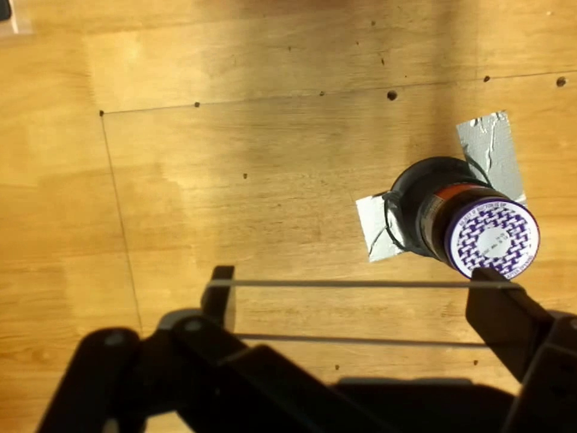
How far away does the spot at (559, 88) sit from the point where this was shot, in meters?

0.436 meters

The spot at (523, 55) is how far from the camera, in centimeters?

43.0 centimeters

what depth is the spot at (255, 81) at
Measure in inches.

17.4 inches

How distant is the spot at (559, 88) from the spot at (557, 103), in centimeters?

1.4 centimeters

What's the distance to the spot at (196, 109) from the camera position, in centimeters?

44.9 centimeters

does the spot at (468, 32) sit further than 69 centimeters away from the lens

no

